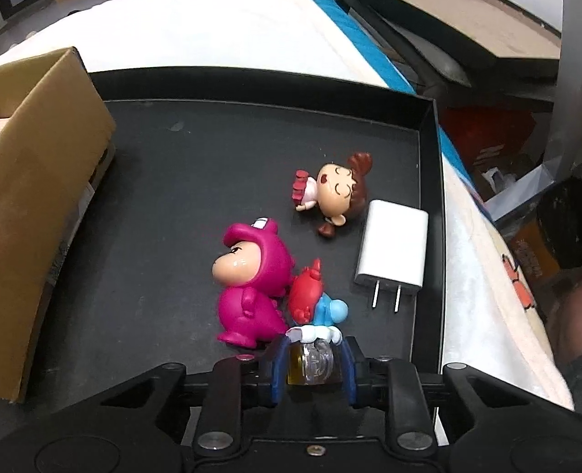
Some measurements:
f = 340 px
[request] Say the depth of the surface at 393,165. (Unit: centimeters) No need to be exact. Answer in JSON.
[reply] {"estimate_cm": 23}
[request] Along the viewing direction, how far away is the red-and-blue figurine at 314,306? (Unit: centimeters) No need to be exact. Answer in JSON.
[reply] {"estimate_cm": 15}
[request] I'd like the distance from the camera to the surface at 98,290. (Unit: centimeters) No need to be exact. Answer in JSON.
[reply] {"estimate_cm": 19}
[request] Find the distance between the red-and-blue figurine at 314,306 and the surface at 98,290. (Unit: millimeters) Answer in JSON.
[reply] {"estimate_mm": 137}
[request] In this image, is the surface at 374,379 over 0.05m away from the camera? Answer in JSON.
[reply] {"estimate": true}
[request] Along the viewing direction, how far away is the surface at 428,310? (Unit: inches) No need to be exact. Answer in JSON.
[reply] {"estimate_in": 7}
